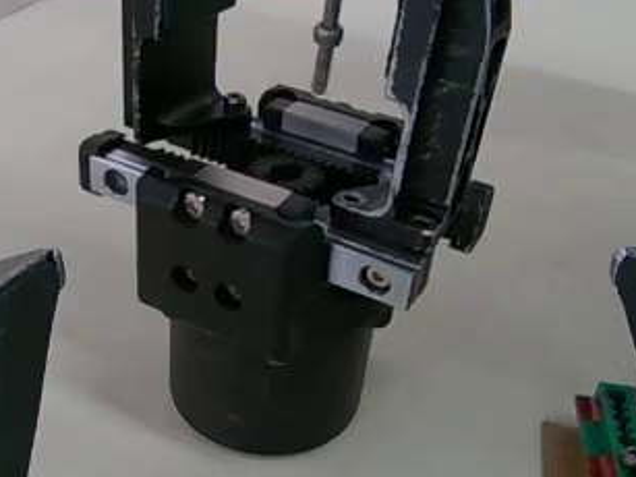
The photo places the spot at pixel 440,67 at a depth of 130 millimeters.
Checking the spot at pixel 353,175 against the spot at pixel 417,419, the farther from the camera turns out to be the spot at pixel 417,419.
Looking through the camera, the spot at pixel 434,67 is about 130 millimeters away.
